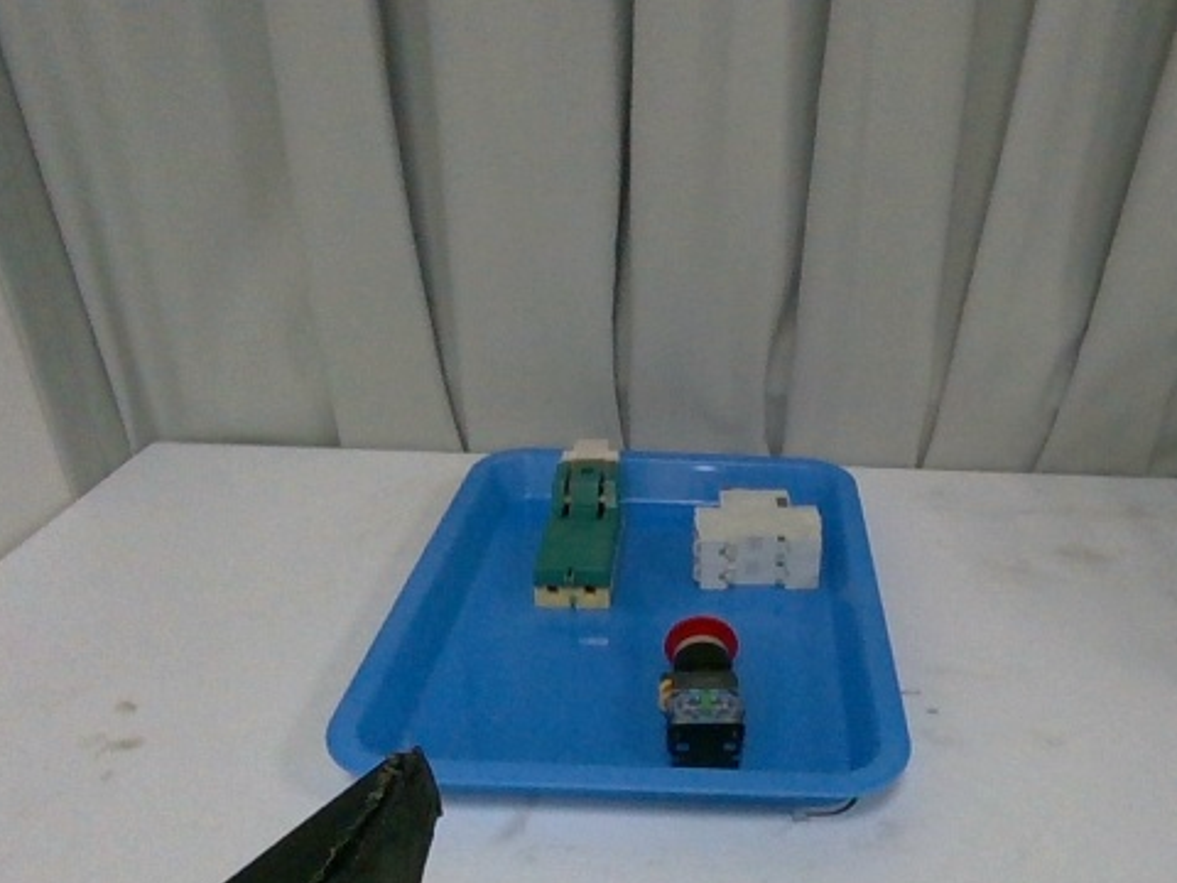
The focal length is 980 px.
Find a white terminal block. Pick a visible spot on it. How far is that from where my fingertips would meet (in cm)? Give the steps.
Where the fingertips would meet: at (813, 763), depth: about 10.2 cm
White terminal block: at (754, 545), depth: about 58.2 cm
Ahead = object depth - fingertip depth = 58.2 - 10.2 = 48.0 cm
Right of the fingertips: about 0.7 cm
Down from the fingertips: about -2.8 cm
Distance = sqrt(ahead^2 + right^2 + down^2) = sqrt(48.0^2 + 0.7^2 + (-2.8)^2) = 48.1 cm
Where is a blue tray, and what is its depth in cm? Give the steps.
Pixel: (511, 692)
Opposite edges: (389, 613), (889, 639)
Size in pixels = sqrt((889 - 389)^2 + (639 - 613)^2) = 501 px
Physical size: about 26.1 cm
Depth = focal length * physical size / size in pixels = 980 * 26.1 / 501 = 51.1 cm
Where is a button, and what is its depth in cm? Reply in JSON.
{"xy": [700, 692], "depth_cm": 46.2}
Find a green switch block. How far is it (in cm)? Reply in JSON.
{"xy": [577, 545], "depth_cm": 57.6}
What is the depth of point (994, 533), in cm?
67.4
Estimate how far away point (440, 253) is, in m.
0.661
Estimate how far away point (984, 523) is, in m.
0.684
